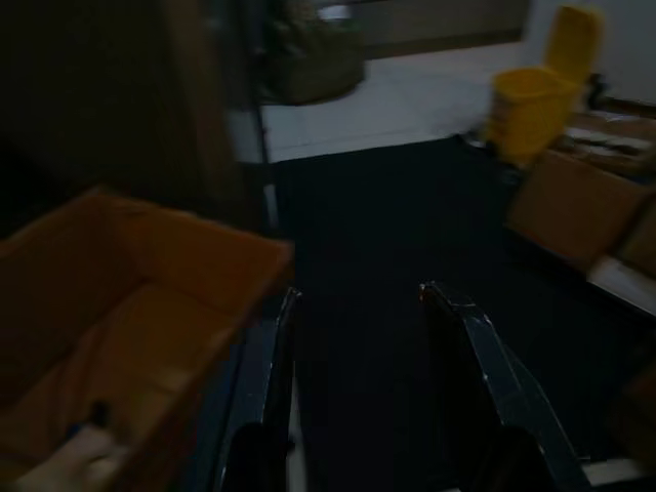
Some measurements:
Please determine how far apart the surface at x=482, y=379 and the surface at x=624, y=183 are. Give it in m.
1.038 metres
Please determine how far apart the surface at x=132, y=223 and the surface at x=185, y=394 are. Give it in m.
0.309 metres
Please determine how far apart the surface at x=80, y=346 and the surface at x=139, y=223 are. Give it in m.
0.188 metres
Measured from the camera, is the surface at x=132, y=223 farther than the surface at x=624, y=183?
No
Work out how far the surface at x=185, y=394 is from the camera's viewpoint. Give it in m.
0.344 metres
